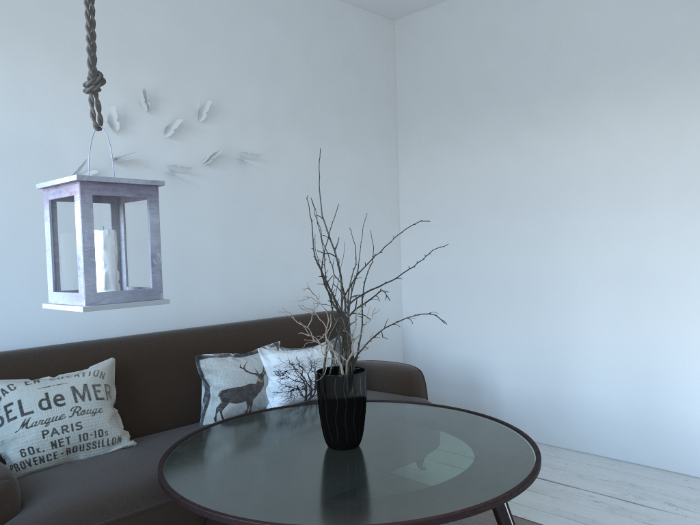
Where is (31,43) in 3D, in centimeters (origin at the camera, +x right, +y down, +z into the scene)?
(-137, -99, 261)

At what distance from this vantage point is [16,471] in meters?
2.11

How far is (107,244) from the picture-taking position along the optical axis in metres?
1.47

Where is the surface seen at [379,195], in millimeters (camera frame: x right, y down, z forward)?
(201, -542, 4187)

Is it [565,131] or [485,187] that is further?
[485,187]

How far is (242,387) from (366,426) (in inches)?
27.0

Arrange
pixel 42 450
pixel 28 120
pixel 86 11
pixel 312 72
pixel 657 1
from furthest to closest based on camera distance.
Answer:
pixel 312 72
pixel 657 1
pixel 28 120
pixel 42 450
pixel 86 11

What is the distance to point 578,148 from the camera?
3396 millimetres

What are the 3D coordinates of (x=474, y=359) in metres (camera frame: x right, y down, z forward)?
(0.81, 0.56, 3.95)

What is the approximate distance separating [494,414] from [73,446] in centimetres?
255

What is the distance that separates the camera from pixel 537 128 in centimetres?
356

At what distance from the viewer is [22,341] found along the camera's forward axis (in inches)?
102

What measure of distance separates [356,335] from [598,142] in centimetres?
188

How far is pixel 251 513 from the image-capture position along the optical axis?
1614 millimetres

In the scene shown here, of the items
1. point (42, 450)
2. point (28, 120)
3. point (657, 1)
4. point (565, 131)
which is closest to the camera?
point (42, 450)

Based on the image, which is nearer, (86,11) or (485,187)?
(86,11)

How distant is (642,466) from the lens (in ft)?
10.5

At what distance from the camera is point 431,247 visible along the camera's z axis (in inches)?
163

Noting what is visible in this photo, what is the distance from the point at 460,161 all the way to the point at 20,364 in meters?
2.78

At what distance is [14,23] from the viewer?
8.39 feet

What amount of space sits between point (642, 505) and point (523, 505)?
0.53 metres

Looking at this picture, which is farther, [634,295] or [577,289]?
[577,289]

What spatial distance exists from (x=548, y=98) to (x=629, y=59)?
0.47 m
